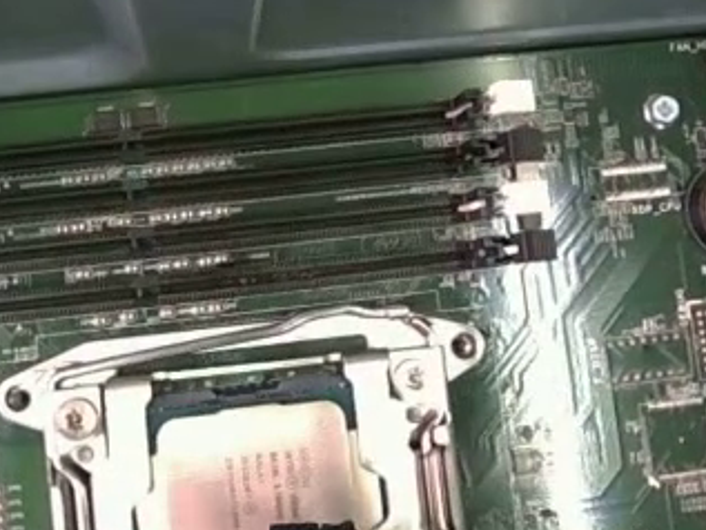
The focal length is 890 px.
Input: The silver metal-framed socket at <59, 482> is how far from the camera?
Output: 17.6 cm
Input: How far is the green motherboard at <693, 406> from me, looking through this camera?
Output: 20.2 cm
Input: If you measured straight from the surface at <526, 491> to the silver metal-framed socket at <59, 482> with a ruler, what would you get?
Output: 9.8 cm
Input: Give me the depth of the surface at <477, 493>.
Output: 19.3 cm
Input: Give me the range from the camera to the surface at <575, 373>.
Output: 19.8 cm
